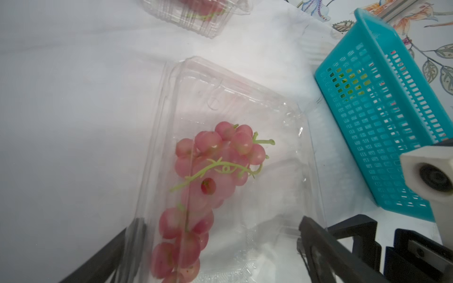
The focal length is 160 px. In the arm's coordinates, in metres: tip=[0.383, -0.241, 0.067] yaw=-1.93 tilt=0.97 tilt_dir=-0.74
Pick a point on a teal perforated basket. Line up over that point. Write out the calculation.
Teal perforated basket: at (390, 116)
Where the gripper would land: (195, 222)
Gap right in the image ≈ 0.267 m
Gap up in the image ≈ 0.128 m
Image right, in the arm's axes = (cos(yaw), sin(yaw)) = (cos(-1.93), sin(-1.93)) = (-0.352, -0.936)
Image up, in the arm's axes = (-sin(yaw), cos(yaw)) = (0.936, -0.352)
Move = gap right * image right + gap up * image up = 0.267 * (-0.352, -0.936) + 0.128 * (0.936, -0.352) = (0.026, -0.295) m
New position = tip + move = (0.383, -0.241) + (0.026, -0.295) = (0.409, -0.536) m
Distance to move = sqrt(0.026^2 + (-0.295)^2) = 0.296 m
Lined up before moving (within 0.02 m)? 0.296 >= 0.02, so no
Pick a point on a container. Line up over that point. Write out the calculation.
Container: at (249, 251)
Where the gripper would land: (195, 222)
Gap right in the image ≈ 0.055 m
Gap up in the image ≈ -0.026 m
Image right, in the arm's axes = (cos(yaw), sin(yaw)) = (cos(-1.93), sin(-1.93)) = (-0.352, -0.936)
Image up, in the arm's axes = (-sin(yaw), cos(yaw)) = (0.936, -0.352)
Move = gap right * image right + gap up * image up = 0.055 * (-0.352, -0.936) + (-0.026) * (0.936, -0.352) = (-0.044, -0.042) m
New position = tip + move = (0.383, -0.241) + (-0.044, -0.042) = (0.339, -0.283) m
Distance to move = sqrt((-0.044)^2 + (-0.042)^2) = 0.061 m
Lined up before moving (within 0.02 m)? 0.061 >= 0.02, so no
